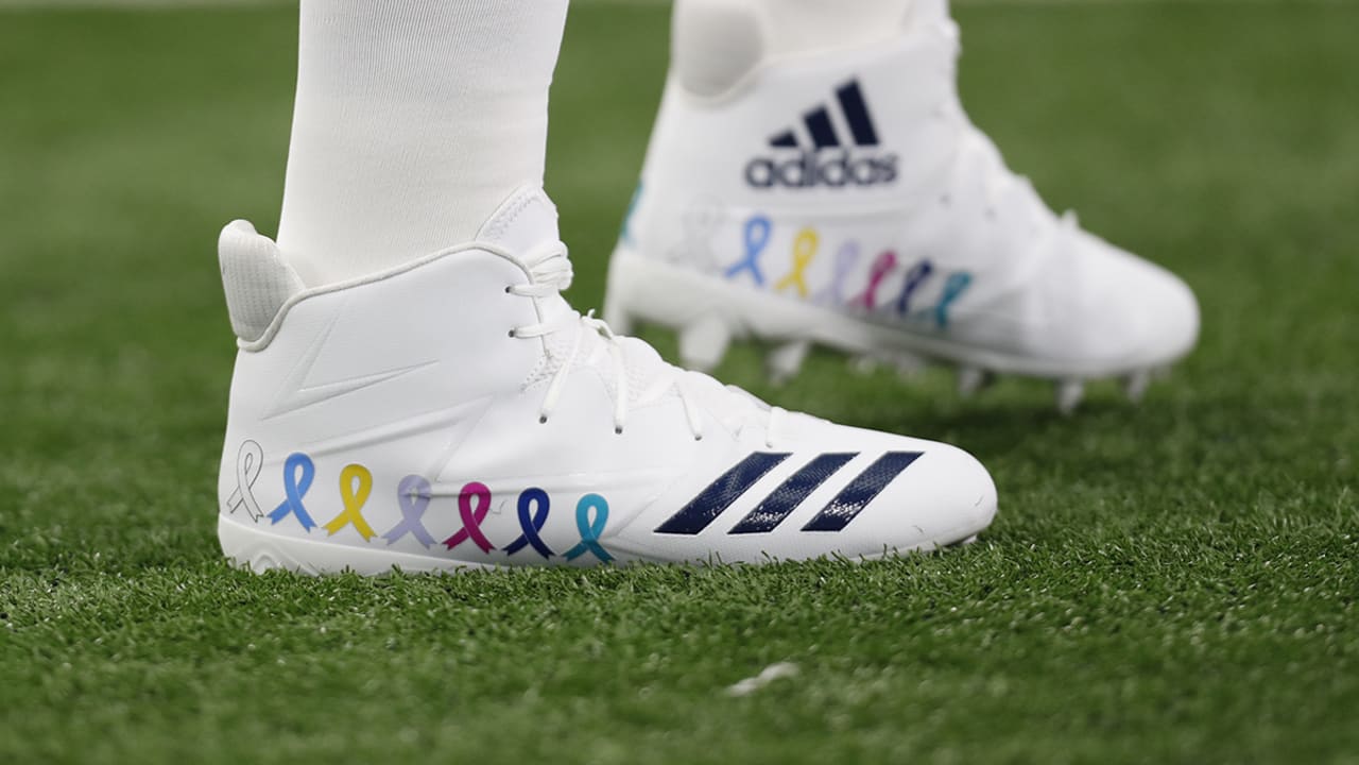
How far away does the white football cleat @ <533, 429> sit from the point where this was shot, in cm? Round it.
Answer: 89 cm
